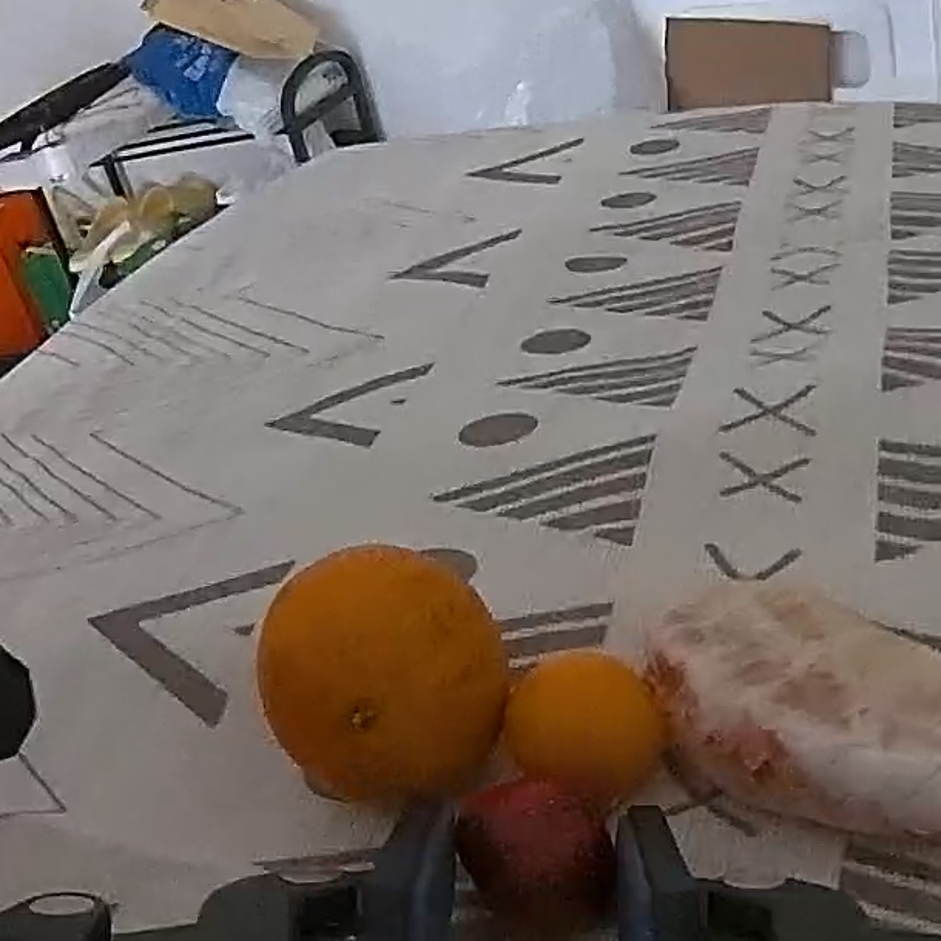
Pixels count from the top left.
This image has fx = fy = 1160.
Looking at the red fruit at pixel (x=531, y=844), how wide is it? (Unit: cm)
Close to 1.7 cm.
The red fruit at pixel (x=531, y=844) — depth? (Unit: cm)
13.1 cm, roughly.
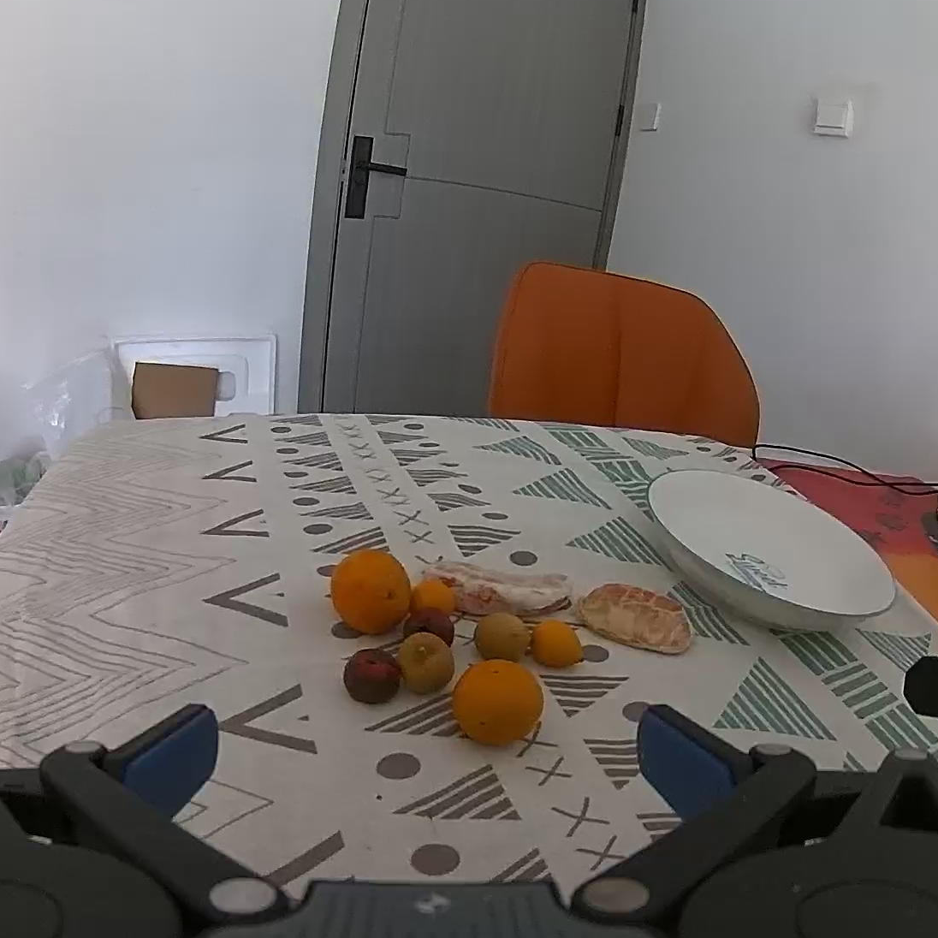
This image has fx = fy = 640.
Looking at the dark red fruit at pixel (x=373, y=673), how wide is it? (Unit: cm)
Close to 2.6 cm.
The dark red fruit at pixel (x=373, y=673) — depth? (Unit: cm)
28.1 cm, roughly.
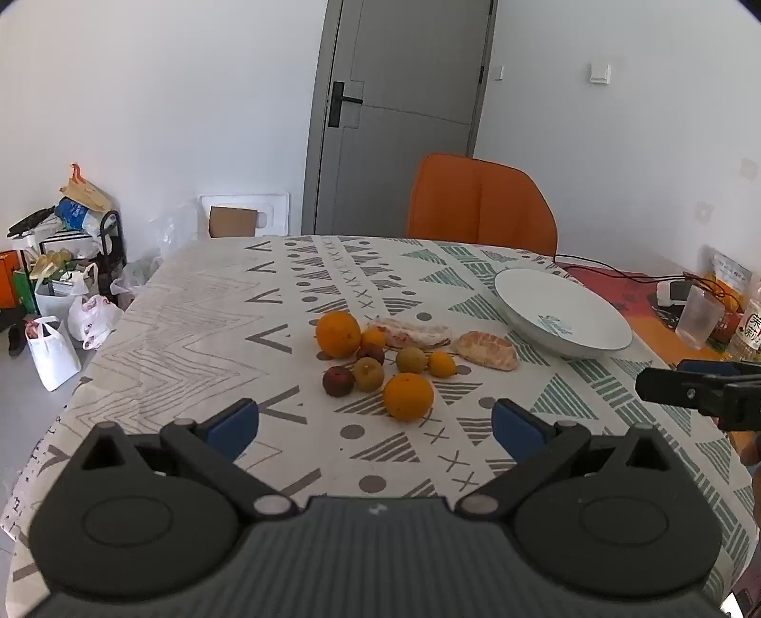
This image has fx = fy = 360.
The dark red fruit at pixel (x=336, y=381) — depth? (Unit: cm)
27.9 cm, roughly.
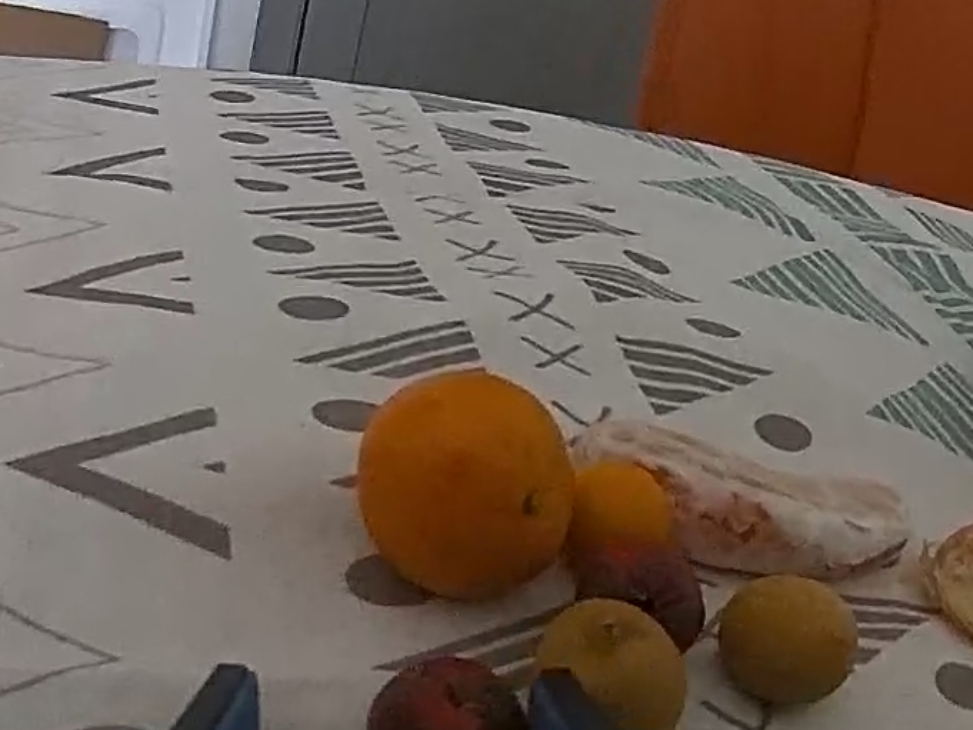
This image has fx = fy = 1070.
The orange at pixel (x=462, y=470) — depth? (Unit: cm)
18.6 cm, roughly.
